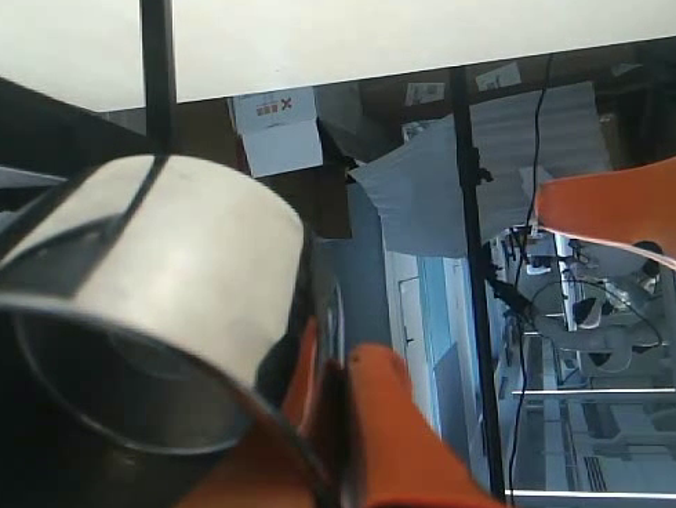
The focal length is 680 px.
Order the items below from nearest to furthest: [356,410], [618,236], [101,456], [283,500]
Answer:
[283,500] < [356,410] < [101,456] < [618,236]

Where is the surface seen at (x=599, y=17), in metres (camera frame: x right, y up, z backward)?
(0.241, 0.219, -0.620)

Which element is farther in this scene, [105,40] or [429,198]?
[429,198]

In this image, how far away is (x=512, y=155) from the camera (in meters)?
1.611

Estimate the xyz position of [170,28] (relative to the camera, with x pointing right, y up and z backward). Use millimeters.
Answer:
(-70, 94, -281)

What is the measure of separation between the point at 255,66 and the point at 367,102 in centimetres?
116.0

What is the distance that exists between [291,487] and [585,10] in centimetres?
62.4

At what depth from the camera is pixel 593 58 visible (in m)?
1.509

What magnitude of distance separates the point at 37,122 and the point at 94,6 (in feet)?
1.409

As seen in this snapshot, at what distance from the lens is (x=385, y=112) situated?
1.901m

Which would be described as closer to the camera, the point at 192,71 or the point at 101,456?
the point at 101,456

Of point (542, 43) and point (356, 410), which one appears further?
point (542, 43)

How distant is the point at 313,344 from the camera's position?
0.346 feet

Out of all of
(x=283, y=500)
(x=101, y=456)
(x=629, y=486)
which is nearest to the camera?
(x=283, y=500)

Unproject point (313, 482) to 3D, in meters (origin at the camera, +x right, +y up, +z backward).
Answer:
(-0.003, -0.026, -0.079)

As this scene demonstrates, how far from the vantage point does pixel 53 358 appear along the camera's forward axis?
0.145 metres

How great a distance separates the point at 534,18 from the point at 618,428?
14.216 ft

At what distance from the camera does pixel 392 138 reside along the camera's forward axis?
2.021 meters

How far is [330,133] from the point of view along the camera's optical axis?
1.664 meters

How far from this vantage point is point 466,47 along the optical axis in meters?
0.685

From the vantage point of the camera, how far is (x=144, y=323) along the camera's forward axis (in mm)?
82

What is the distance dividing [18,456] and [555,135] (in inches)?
63.03

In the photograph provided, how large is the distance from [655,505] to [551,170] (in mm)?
3116
